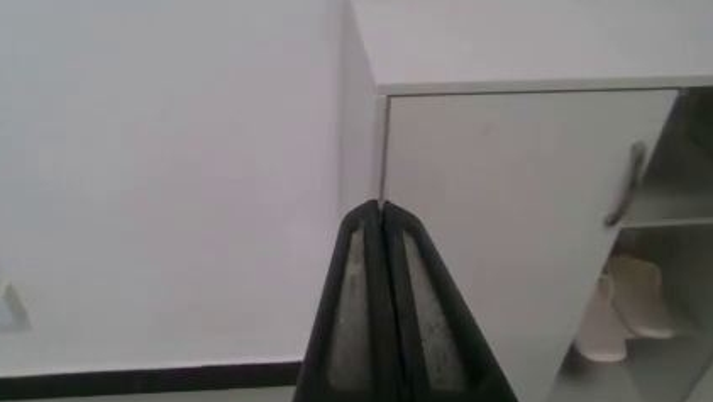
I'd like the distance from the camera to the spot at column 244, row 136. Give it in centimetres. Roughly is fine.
76 cm.

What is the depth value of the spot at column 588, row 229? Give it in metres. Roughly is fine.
0.56 m.

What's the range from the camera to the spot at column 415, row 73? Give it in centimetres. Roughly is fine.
45 cm.

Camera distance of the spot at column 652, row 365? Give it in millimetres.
912 mm.

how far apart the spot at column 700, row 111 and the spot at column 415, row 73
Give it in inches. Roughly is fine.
23 in.

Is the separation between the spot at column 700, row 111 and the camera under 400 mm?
No.

